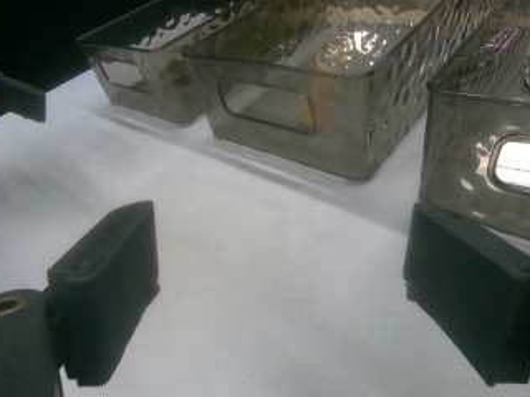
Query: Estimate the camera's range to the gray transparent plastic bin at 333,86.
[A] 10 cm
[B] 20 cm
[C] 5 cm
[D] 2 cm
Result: B
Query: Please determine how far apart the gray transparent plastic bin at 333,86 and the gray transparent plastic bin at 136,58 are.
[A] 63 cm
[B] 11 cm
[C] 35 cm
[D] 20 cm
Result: D
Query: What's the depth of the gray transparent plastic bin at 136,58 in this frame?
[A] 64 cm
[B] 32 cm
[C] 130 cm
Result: B
